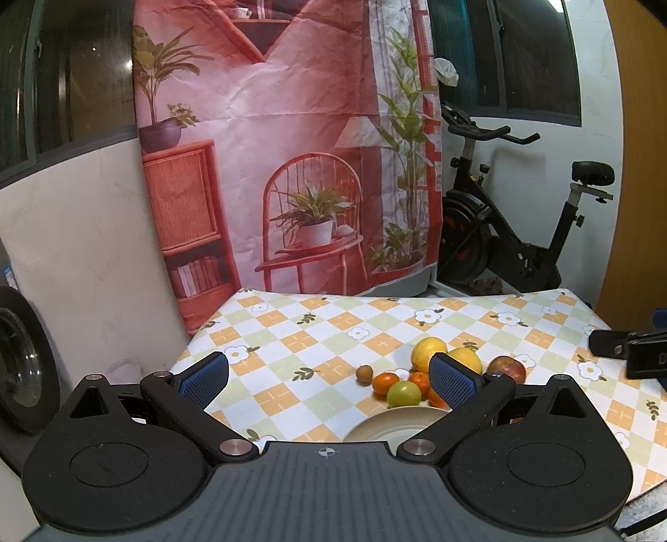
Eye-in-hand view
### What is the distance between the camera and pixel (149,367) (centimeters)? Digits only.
120.5

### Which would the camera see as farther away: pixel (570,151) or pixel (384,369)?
pixel (570,151)

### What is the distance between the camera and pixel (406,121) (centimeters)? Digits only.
117.2

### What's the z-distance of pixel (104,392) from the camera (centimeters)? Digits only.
7.3

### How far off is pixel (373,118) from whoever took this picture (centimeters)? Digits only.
108.4

